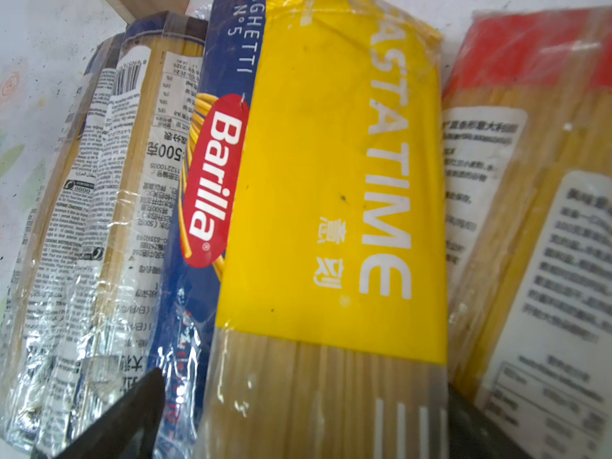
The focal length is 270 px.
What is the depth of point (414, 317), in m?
0.09
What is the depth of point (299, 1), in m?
0.13
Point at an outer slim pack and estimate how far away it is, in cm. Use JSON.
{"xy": [192, 272], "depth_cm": 12.0}
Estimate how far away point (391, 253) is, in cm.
8.9
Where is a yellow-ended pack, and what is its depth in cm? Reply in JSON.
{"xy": [326, 376], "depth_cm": 8.3}
